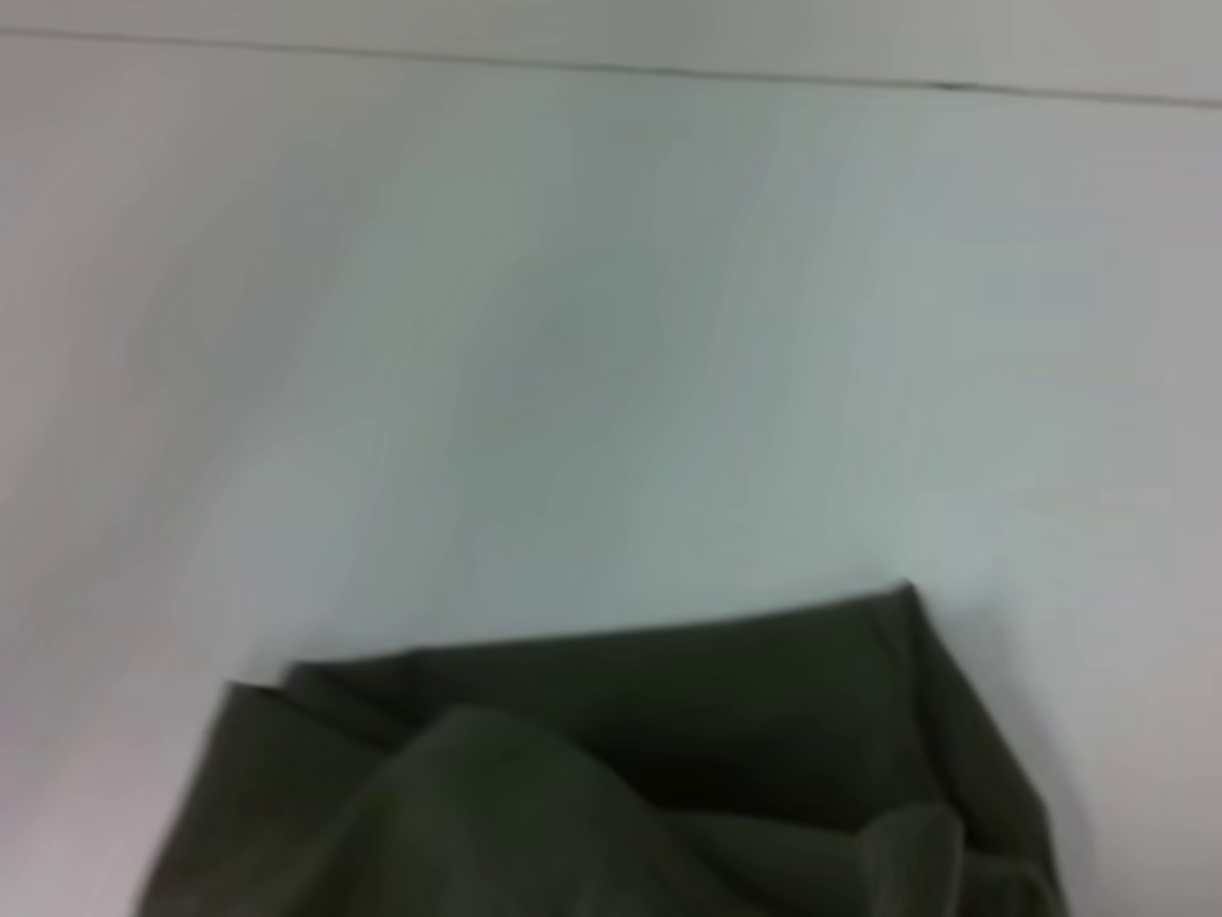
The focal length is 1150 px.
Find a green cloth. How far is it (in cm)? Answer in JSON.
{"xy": [799, 763], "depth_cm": 30.7}
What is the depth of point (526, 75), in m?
0.48
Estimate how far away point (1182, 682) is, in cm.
30.1
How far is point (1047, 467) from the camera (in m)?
0.34
